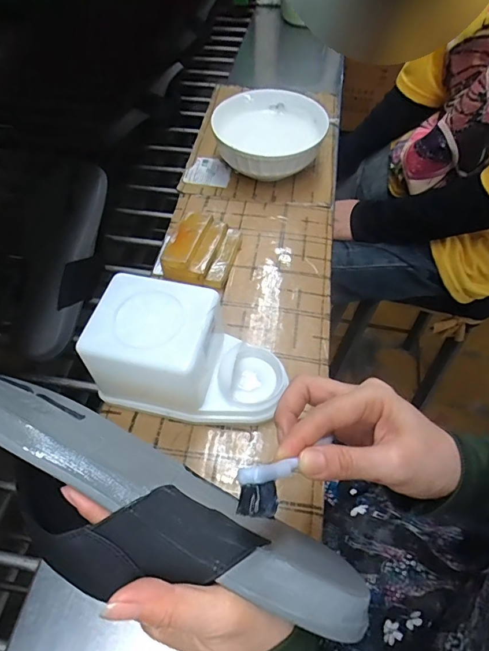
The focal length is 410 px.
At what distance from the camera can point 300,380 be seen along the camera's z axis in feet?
0.91

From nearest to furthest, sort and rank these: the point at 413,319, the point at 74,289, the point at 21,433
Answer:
the point at 21,433 → the point at 74,289 → the point at 413,319

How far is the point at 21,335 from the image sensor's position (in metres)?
0.53

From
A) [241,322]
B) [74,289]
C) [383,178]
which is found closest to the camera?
[241,322]

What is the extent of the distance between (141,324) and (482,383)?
1.34 metres

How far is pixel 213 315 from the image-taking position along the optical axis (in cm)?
38.0

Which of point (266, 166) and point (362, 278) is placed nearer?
point (266, 166)

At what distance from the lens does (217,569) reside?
0.644ft

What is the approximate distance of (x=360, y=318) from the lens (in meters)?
1.39

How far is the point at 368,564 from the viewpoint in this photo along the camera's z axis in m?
0.37

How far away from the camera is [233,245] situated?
560 millimetres

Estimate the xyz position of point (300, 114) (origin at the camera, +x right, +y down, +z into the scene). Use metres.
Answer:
(0.091, -0.346, 0.683)

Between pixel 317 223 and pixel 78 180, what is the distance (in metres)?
0.35

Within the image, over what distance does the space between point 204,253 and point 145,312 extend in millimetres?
178

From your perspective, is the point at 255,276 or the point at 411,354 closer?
the point at 255,276

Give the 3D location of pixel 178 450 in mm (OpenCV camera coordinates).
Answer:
(-65, 123, 405)

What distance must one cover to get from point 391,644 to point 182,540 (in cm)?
22.7

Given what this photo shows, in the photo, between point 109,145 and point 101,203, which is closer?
point 101,203

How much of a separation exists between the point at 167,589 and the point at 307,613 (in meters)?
0.07

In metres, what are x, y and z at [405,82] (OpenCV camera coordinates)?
(0.287, -0.433, 0.748)

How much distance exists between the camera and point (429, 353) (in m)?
1.40

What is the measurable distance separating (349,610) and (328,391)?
4.78 inches

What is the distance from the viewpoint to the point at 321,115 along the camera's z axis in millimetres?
661
